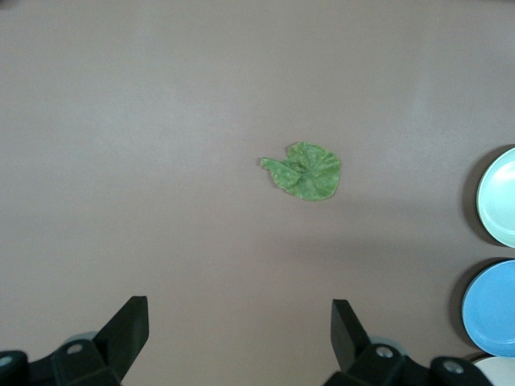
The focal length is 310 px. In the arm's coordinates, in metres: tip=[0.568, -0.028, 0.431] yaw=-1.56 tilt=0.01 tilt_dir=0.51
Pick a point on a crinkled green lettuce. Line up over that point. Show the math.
Crinkled green lettuce: at (308, 174)
Spot straight below the gripper: (256, 211)
Offset right in the image ~ 0.099 m
Offset up in the image ~ 0.068 m
Image right, in the arm's axes = (cos(yaw), sin(yaw)) = (cos(-1.56), sin(-1.56)) = (0.011, -1.000)
Image up, in the arm's axes = (-sin(yaw), cos(yaw)) = (1.000, 0.011)
Move = offset right * image right + offset up * image up = 0.099 * (0.011, -1.000) + 0.068 * (1.000, 0.011) = (0.069, -0.098) m
New position = tip + move = (0.568, -0.028) + (0.069, -0.098) = (0.637, -0.126) m
Length of the move = sqrt(0.069**2 + (-0.098)**2) = 0.120 m
Lined up before moving (within 0.02 m)? 0.120 >= 0.02, so no
